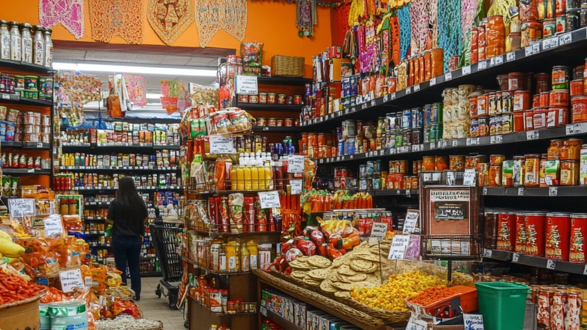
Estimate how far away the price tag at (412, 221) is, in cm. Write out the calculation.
Opposite edges: (409, 209), (409, 234)
Actual size ≈ 14.0 cm
Apparent size = 234 − 209 = 25 px
Focal length ≈ 660 px
Distance from the camera = focal length × actual size / apparent size = 660 × 14.0 / 25 = 369.6 cm
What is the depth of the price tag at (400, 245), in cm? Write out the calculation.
Opposite edges: (402, 234), (395, 260)
Actual size ≈ 14.5 cm
Apparent size = √((402 − 395)² + (260 − 234)²) = 27 px
Distance from the camera = focal length × actual size / apparent size = 660 × 14.5 / 27 = 354.4 cm
